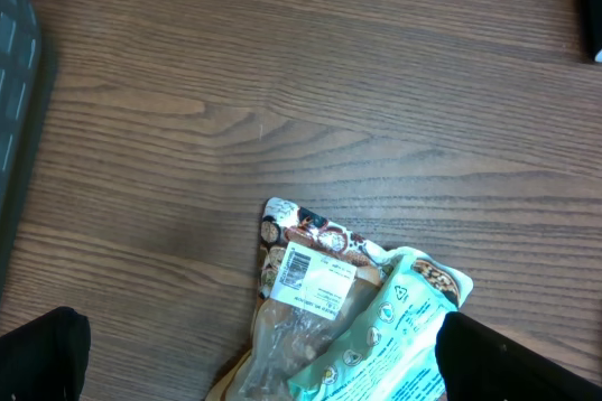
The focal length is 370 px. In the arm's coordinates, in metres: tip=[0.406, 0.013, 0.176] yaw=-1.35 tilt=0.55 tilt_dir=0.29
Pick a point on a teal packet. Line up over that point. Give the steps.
Teal packet: pixel (377, 365)
Where the gripper would land: (265, 271)
Error right in the image ≈ 0.069 m
Error up in the image ≈ -0.053 m
Image right, in the arm's axes = (cos(yaw), sin(yaw)) = (cos(-1.35), sin(-1.35)) = (0.219, -0.976)
Image up, in the arm's axes = (-sin(yaw), cos(yaw)) = (0.976, 0.219)
Move = error right × image right + error up × image up = 0.069 × (0.219, -0.976) + (-0.053) × (0.976, 0.219) = (-0.037, -0.079) m
Goal = tip + move = (0.406, 0.013) + (-0.037, -0.079) = (0.369, -0.066) m
Distance to move = √((-0.037)² + (-0.079)²) = 0.087 m
Lined up already (within 0.02 m)? 0.087 ≥ 0.02, so no
